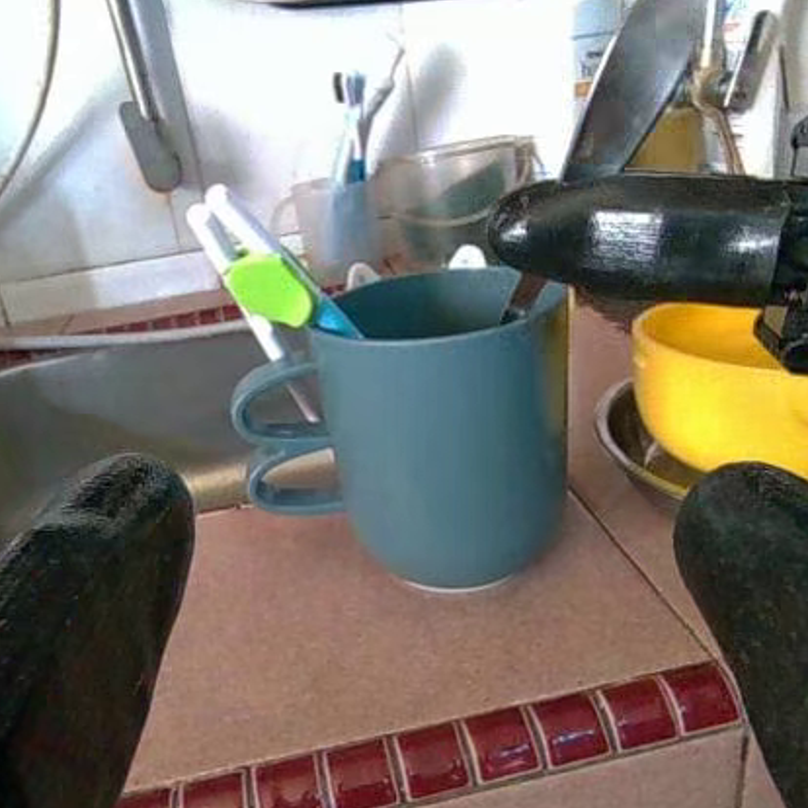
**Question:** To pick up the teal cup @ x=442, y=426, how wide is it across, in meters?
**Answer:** 0.105 m

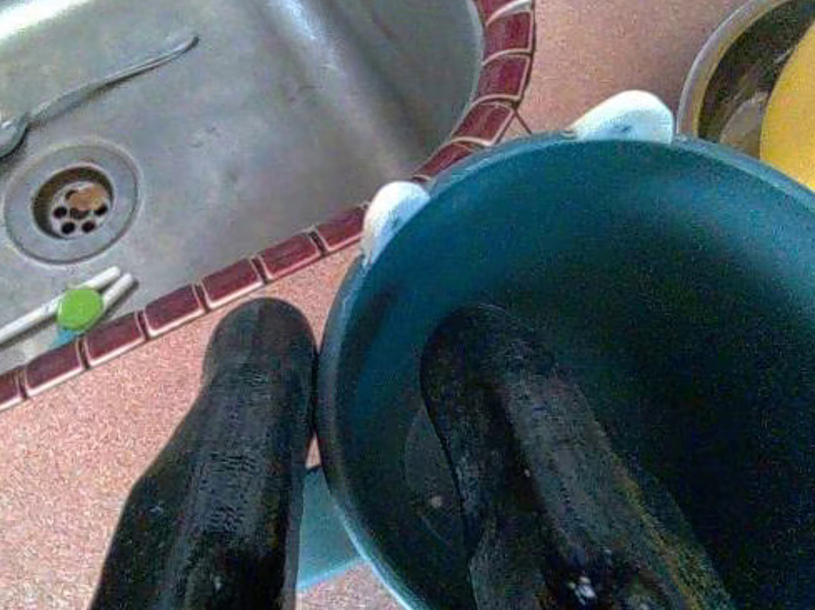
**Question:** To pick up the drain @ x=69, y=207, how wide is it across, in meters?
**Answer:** 0.084 m

